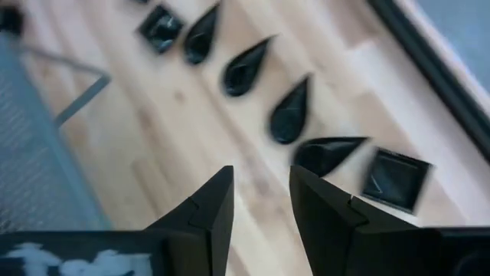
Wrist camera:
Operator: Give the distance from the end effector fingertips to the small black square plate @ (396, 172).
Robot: About 24.7 cm
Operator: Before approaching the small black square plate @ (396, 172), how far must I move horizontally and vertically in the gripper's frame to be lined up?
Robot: 16.8 cm to the right, then 8.5 cm down
